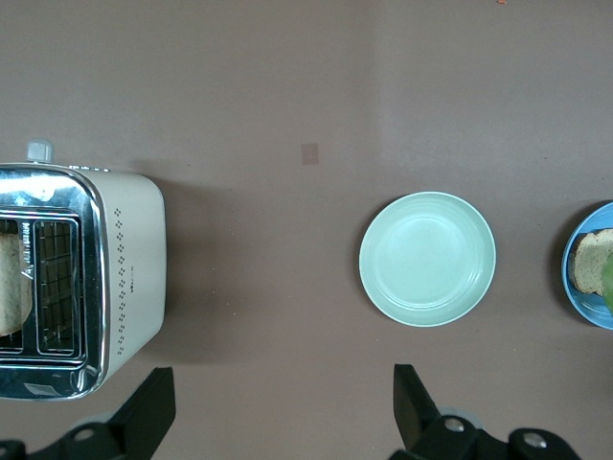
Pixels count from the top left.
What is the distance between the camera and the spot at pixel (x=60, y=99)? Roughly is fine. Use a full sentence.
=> In camera coordinates, the spot at pixel (x=60, y=99) has a depth of 529 millimeters.
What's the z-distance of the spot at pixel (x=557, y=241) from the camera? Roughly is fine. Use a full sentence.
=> Seen from the camera, the spot at pixel (x=557, y=241) lies at a depth of 557 millimeters.
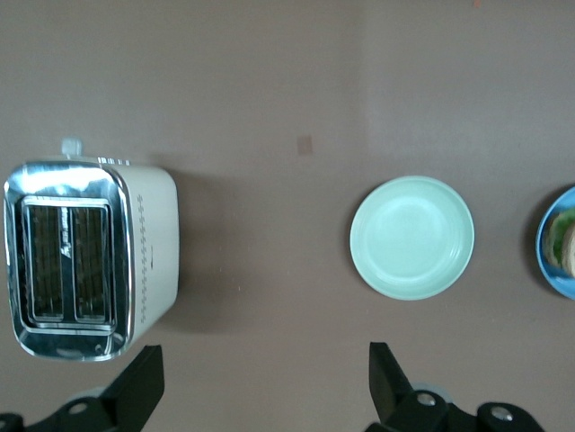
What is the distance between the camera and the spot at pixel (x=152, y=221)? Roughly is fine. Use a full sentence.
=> In camera coordinates, the spot at pixel (x=152, y=221) has a depth of 466 millimeters.
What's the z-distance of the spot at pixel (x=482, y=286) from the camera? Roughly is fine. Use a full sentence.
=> Seen from the camera, the spot at pixel (x=482, y=286) lies at a depth of 585 millimeters.
